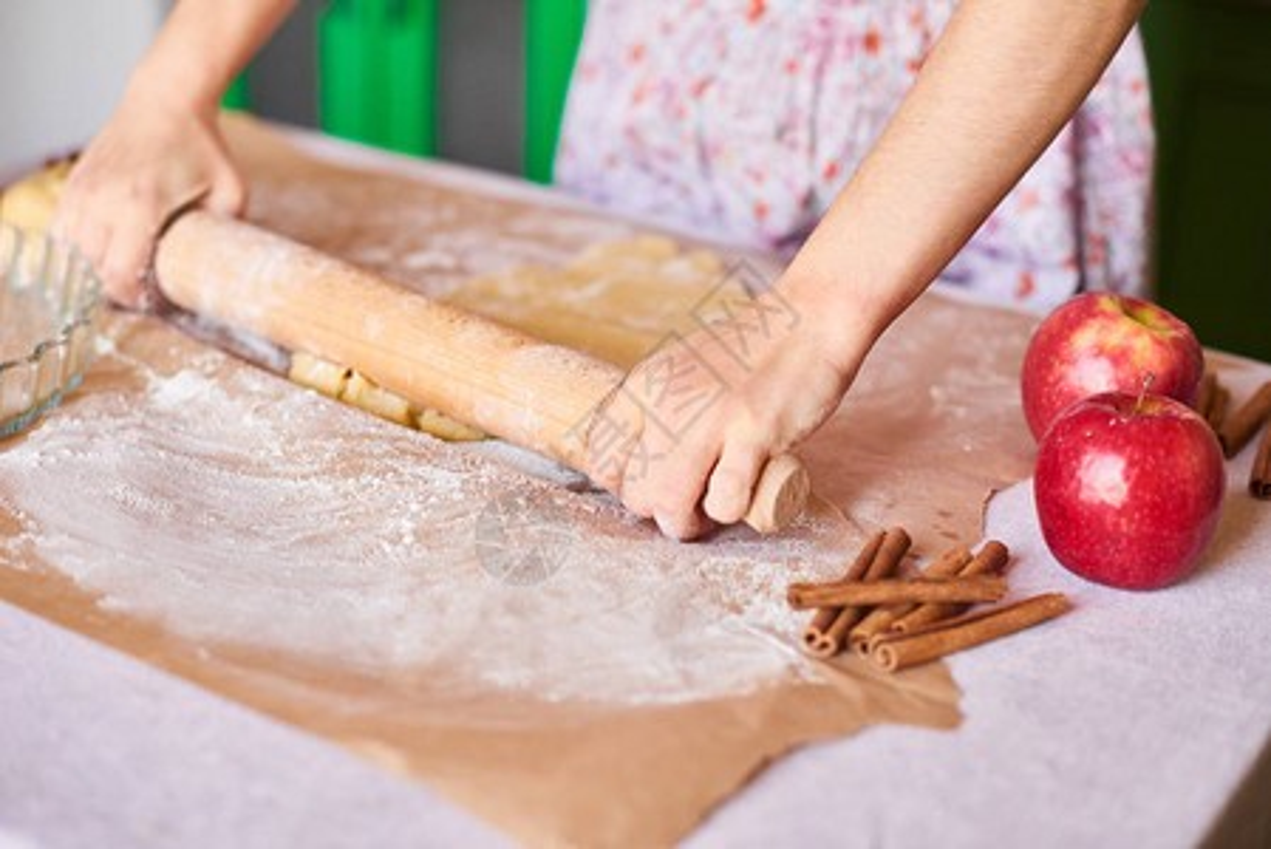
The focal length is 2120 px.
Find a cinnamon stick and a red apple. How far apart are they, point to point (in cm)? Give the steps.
Cinnamon stick: pixel (895, 592), depth ≈ 82.9 cm
Red apple: pixel (1128, 488), depth ≈ 84.8 cm
Gap across the image ≈ 10.3 cm
Depth gap = 84.8 - 82.9 = 1.9 cm
Distance = √(gap across the image² + depth gap²) = √(10.3² + 1.9²) = 10.5 cm
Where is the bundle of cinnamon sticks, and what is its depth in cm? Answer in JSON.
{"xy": [915, 604], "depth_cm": 83.5}
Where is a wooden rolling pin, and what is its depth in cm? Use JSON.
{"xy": [411, 346], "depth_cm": 97.7}
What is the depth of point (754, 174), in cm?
129.0
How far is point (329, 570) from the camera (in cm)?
84.9
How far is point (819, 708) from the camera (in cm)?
77.6
